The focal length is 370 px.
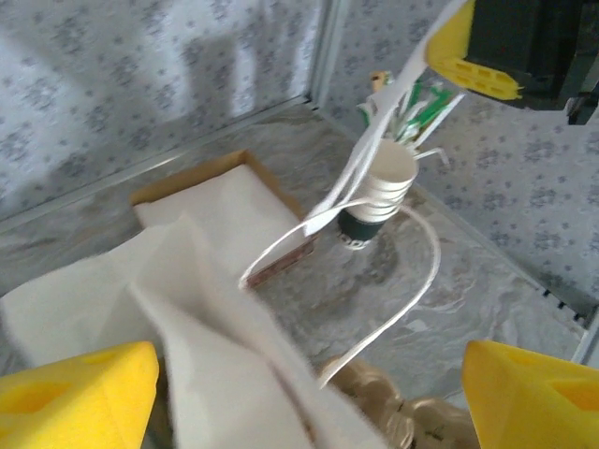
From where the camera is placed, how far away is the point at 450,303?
594mm

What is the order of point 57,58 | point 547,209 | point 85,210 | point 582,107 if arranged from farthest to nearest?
point 547,209
point 85,210
point 57,58
point 582,107

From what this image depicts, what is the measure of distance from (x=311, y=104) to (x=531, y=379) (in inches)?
34.14

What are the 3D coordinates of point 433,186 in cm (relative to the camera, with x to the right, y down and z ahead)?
(28.2, -8.4, 79.7)

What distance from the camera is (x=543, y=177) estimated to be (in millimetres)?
624

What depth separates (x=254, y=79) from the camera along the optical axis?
0.75 m

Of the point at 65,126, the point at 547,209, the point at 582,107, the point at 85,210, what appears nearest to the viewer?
the point at 582,107

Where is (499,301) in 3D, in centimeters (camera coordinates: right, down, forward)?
(32.8, 12.9, 61.2)

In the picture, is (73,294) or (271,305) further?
(271,305)

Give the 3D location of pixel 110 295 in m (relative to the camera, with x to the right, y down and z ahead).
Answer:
(-0.144, 0.052, 0.271)

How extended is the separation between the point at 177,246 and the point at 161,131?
1.531 feet

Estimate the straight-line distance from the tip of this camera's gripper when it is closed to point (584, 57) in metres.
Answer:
0.18

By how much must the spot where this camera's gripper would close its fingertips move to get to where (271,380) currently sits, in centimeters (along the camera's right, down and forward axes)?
(-2.7, 9.0, 20.1)

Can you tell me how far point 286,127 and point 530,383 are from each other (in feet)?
2.49

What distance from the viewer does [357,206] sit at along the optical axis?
527mm

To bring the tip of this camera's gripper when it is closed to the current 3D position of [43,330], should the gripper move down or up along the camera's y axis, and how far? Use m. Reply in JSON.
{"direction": "down", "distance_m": 0.025}

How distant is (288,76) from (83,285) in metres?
0.69

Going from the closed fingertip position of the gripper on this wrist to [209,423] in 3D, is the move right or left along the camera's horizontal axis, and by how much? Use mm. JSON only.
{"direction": "left", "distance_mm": 68}

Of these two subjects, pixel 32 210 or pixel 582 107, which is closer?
pixel 582 107

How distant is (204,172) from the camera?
2.014 ft

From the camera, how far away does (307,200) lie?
2.203 ft

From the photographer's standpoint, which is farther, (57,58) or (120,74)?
(120,74)

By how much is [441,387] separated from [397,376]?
0.06 m

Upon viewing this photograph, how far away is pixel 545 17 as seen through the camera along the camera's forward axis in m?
0.19

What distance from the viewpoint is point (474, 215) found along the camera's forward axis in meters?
0.76

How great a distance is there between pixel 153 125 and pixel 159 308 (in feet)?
1.53

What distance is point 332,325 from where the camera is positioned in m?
0.54
